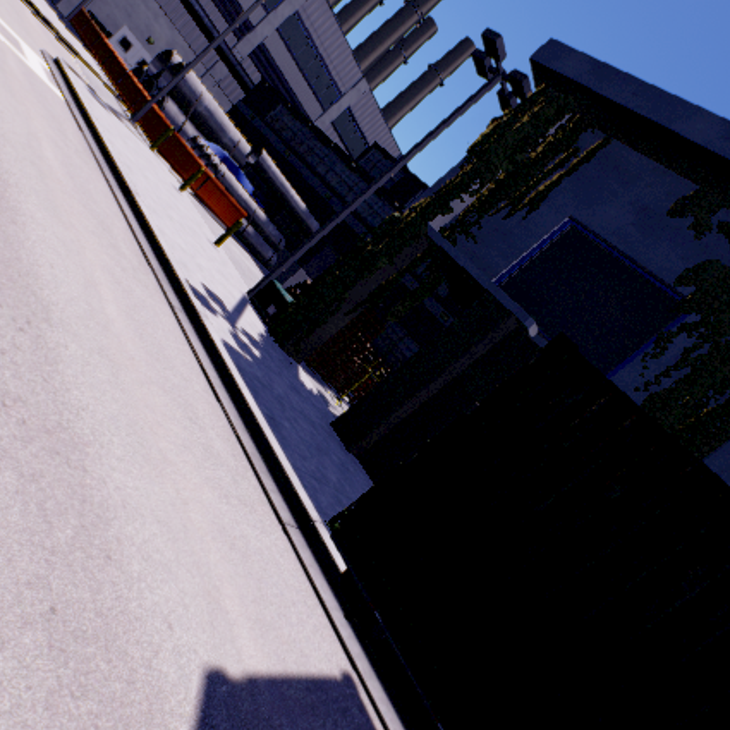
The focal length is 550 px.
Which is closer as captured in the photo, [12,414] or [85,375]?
[12,414]

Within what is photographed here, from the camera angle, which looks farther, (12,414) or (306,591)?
(306,591)

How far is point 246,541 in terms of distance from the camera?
584cm

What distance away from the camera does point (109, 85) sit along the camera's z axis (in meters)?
28.4

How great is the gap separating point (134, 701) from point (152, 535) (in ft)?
5.20

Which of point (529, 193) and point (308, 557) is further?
point (529, 193)

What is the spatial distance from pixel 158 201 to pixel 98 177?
2.86 meters

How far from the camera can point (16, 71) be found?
1391 centimetres

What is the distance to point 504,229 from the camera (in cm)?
1448

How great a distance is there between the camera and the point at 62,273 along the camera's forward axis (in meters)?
7.20

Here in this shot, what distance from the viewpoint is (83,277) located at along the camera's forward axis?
7.70 m

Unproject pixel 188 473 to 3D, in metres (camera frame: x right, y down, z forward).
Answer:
(-1.89, 1.20, 5.93)

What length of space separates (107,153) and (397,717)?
14.7m

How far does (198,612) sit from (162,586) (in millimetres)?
369

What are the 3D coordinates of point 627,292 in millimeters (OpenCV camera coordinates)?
(5861, -1535, 12218)

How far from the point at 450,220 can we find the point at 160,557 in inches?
509

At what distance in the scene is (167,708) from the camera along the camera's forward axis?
129 inches

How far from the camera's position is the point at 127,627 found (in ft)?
11.6

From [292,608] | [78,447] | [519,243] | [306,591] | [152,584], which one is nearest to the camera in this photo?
[152,584]

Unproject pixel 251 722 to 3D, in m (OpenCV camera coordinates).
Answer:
(-0.83, 2.62, 3.77)

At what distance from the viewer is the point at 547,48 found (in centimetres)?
1521

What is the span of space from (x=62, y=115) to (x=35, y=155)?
557 centimetres

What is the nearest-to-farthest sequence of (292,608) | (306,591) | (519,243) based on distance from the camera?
1. (292,608)
2. (306,591)
3. (519,243)
